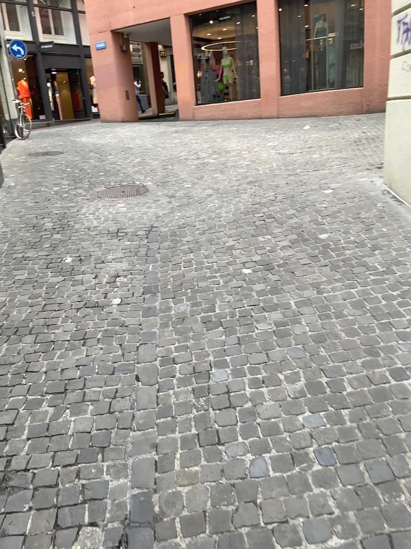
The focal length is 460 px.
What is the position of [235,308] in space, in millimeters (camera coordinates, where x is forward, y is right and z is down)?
(3037, 206, 268)

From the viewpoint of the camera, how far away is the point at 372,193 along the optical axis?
4.71 meters

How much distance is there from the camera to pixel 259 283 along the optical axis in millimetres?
3318

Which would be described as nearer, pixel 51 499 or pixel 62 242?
pixel 51 499

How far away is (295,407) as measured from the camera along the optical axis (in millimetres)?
2125

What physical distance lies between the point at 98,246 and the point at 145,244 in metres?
0.46

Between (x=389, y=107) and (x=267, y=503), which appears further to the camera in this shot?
(x=389, y=107)

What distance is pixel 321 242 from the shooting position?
12.5ft

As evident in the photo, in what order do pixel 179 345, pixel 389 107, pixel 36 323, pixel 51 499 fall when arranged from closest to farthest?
pixel 51 499
pixel 179 345
pixel 36 323
pixel 389 107

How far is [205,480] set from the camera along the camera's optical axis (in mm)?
1826

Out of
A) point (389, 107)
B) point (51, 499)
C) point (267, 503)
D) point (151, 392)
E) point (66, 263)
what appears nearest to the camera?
point (267, 503)

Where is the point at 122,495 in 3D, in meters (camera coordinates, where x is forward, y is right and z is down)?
(1.81, -0.33, 0.90)

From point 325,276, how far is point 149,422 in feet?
5.54

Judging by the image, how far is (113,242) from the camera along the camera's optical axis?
4500mm

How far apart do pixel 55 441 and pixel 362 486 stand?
1334 mm

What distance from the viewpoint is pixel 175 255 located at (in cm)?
405

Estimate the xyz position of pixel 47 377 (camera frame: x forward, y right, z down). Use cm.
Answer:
(255, -88, 61)

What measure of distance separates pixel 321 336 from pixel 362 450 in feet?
2.72

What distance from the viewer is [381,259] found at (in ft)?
11.0

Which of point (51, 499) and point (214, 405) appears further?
point (214, 405)

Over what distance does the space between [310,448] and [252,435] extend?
0.83ft

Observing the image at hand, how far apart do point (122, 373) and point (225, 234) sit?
2.13m

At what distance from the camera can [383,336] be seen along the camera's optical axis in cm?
253
